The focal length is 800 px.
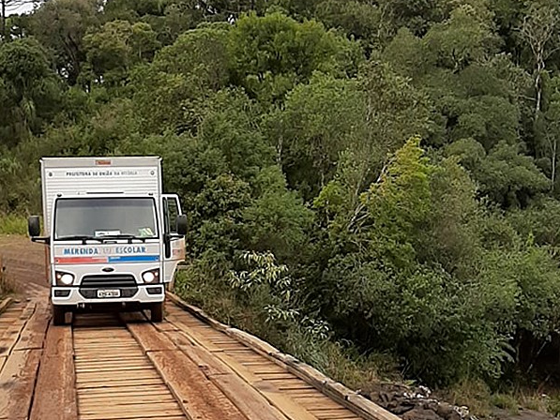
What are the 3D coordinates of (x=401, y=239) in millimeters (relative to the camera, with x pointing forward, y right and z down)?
(25238, 3816, 932)

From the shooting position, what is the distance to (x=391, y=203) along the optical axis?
78.0 ft

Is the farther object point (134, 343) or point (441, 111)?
point (441, 111)

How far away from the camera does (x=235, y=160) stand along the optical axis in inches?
929

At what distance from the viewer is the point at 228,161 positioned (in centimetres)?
2355

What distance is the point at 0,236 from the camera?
104 feet

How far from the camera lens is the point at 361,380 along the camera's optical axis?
17273 millimetres

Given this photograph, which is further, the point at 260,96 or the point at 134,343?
the point at 260,96

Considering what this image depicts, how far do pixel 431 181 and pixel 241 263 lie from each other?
31.6 feet

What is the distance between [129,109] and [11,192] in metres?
8.05

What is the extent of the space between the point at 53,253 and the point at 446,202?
17.2 m

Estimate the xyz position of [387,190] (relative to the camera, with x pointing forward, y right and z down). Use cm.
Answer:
(2360, 318, -57)

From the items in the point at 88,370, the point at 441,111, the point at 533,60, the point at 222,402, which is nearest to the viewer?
the point at 222,402

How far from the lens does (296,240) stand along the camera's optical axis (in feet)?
74.2

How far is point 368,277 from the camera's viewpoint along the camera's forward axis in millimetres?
23330

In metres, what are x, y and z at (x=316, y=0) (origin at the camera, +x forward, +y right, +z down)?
(50.01, 2.29, -13.13)

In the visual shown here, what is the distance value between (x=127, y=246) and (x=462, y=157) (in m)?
29.4

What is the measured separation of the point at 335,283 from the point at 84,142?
20.8 m

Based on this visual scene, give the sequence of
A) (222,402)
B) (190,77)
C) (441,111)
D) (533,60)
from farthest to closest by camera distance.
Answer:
(533,60) > (441,111) > (190,77) > (222,402)

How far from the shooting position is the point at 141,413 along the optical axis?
6.38m

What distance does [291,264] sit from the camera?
2328 cm

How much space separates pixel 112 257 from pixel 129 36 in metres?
41.1

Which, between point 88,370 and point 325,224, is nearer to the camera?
point 88,370
